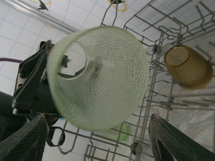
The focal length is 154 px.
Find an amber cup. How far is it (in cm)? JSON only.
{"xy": [188, 67], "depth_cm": 27.3}
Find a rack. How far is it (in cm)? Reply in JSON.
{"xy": [181, 24], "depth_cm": 46.4}
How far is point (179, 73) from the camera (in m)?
0.288
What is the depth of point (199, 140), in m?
0.310
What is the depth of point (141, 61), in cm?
13.3
